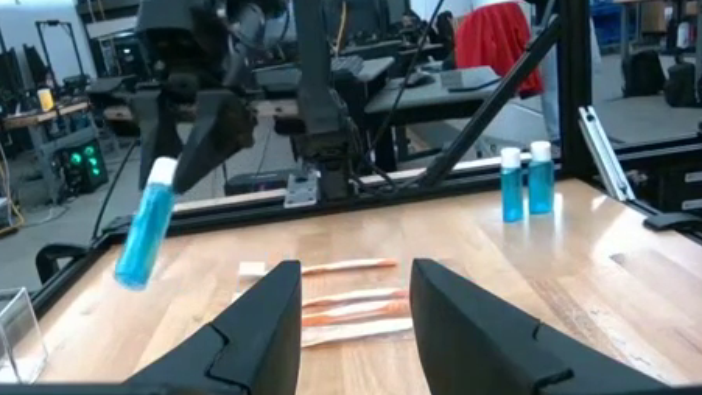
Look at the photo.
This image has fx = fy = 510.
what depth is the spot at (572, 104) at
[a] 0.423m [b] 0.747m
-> [b]
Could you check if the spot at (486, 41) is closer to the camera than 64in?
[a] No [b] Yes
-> [a]
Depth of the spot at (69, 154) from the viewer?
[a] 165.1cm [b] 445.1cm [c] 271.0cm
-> [b]
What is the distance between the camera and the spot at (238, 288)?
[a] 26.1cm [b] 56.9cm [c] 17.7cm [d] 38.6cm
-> [b]
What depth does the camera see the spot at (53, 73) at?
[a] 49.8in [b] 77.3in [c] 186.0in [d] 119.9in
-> [c]
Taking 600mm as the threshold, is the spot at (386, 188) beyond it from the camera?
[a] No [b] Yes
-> [b]
